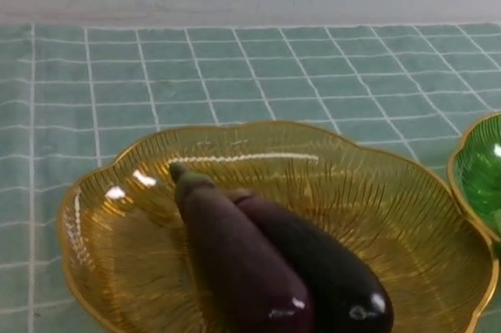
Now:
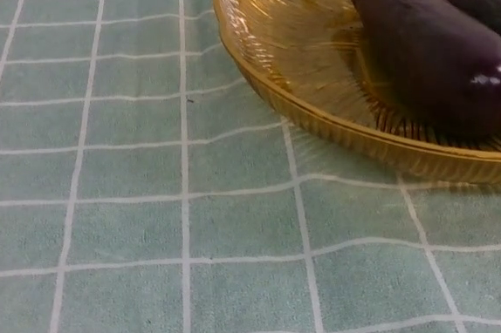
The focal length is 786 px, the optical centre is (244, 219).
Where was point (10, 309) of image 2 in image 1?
out of view
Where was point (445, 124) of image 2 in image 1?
out of view
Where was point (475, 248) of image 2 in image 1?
out of view
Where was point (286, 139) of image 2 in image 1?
out of view
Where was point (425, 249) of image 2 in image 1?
out of view
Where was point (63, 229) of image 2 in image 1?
out of view
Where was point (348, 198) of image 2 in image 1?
out of view
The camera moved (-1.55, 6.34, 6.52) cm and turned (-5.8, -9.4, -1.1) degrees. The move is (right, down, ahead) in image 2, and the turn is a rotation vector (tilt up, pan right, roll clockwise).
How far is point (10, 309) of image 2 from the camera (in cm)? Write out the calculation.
Match in image 1: out of view, so can't triangulate
Depth by eye ≈ 28.3 cm
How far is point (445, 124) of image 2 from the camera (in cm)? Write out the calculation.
Match in image 1: out of view, so can't triangulate
Depth by eye ≈ 33.4 cm
